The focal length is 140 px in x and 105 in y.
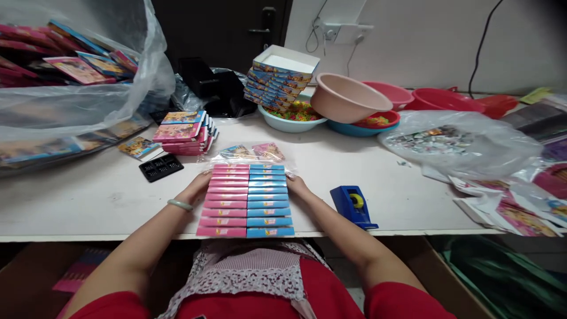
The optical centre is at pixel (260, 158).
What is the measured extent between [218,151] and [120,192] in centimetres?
34.7

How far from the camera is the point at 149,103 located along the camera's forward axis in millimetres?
560

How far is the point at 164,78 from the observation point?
0.57m

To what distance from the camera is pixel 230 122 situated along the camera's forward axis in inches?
26.59

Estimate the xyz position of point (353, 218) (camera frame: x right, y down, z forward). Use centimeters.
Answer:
(25.3, 21.4, 38.2)

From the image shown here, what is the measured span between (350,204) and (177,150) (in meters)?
0.59

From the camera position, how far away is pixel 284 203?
328 millimetres

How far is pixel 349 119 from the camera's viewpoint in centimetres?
56.2

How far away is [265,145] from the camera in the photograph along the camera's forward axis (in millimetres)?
568

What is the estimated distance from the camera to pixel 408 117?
0.62 m

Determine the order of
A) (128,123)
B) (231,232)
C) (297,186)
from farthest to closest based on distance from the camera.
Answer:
1. (128,123)
2. (297,186)
3. (231,232)

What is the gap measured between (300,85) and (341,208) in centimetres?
53.6

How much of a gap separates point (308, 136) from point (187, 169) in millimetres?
540

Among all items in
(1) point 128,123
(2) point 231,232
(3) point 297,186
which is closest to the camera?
(2) point 231,232

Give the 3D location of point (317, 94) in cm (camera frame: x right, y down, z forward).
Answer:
(23.2, -34.0, 56.9)

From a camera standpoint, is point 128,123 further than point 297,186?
Yes

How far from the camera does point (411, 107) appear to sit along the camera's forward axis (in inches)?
31.24

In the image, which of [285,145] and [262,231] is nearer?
[262,231]

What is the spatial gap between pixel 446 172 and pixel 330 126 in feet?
1.62

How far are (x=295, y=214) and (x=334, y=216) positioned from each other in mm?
121

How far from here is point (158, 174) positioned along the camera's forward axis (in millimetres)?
479

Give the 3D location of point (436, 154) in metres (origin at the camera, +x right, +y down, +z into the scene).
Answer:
(0.708, -0.022, 0.565)
